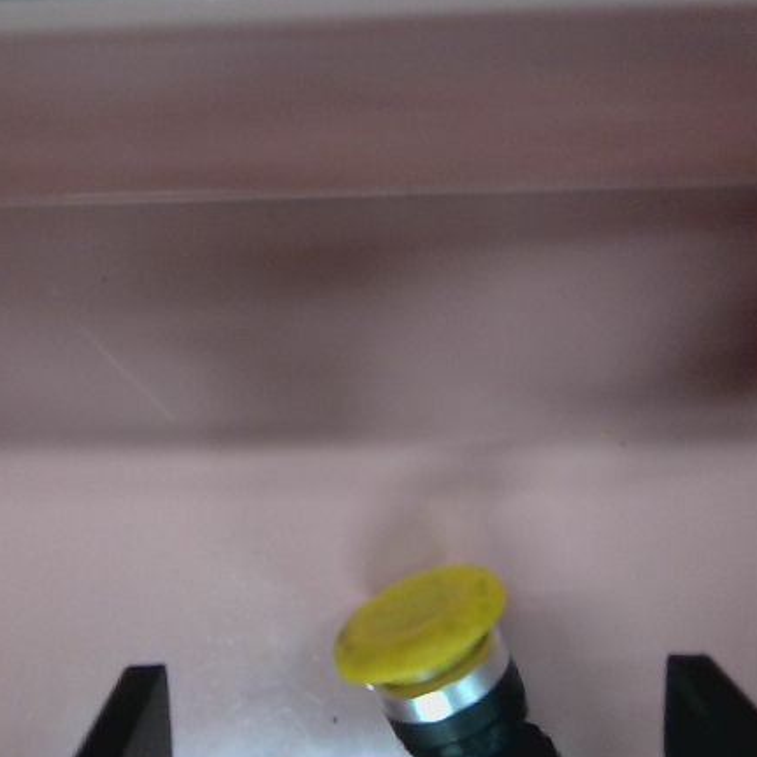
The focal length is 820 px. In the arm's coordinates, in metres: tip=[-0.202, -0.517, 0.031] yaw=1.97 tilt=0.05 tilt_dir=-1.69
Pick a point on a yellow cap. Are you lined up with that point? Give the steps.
Yellow cap: pixel (420, 627)
Going straight down, the gripper lands at: (412, 679)
Offset right in the picture ≈ 0.002 m
Offset up in the picture ≈ 0.010 m
Picture right, in the arm's axes = (cos(yaw), sin(yaw)) = (cos(1.97), sin(1.97)) = (-0.389, 0.921)
Picture up, in the arm's axes = (-sin(yaw), cos(yaw)) = (-0.921, -0.389)
Move = offset right × picture right + offset up × picture up = 0.002 × (-0.389, 0.921) + 0.010 × (-0.921, -0.389) = (-0.010, -0.002) m
New position = tip + move = (-0.202, -0.517) + (-0.010, -0.002) = (-0.212, -0.519) m
Distance to move = √((-0.010)² + (-0.002)²) = 0.010 m
Lined up (within 0.02 m)? 0.010 < 0.02, so yes
